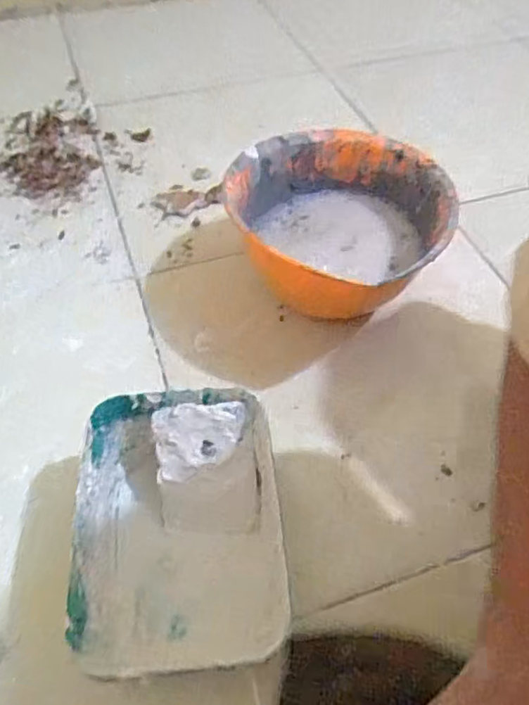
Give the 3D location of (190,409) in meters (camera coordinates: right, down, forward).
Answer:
(-0.059, 0.046, 0.440)

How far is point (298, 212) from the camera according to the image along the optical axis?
2.063 ft

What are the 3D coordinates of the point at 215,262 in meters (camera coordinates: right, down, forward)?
(-0.058, -0.108, 0.655)

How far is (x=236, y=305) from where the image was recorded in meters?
0.61

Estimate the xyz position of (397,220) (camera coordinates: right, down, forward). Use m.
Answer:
(0.145, -0.144, 0.599)

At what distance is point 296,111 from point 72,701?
0.90m

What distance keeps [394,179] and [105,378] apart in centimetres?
37.9

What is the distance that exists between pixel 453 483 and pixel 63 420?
14.26 inches

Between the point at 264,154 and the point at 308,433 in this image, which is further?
the point at 264,154

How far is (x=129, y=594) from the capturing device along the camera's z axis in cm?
41.2

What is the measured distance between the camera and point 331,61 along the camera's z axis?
1083mm

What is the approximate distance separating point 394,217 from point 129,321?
0.31 metres

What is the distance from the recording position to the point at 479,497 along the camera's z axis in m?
0.47

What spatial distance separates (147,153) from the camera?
2.594 feet

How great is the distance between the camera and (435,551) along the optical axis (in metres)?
0.45

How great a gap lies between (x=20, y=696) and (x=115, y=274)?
16.73 inches

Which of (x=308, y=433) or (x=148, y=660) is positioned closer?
(x=148, y=660)

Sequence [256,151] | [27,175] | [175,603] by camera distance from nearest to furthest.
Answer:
1. [175,603]
2. [256,151]
3. [27,175]

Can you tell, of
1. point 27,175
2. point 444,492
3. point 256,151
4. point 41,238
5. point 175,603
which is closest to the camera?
point 175,603

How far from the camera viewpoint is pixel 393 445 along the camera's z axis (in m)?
0.51

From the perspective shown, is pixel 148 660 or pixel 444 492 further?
pixel 444 492

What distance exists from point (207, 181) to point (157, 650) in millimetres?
585

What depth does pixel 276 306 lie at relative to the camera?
0.60 m
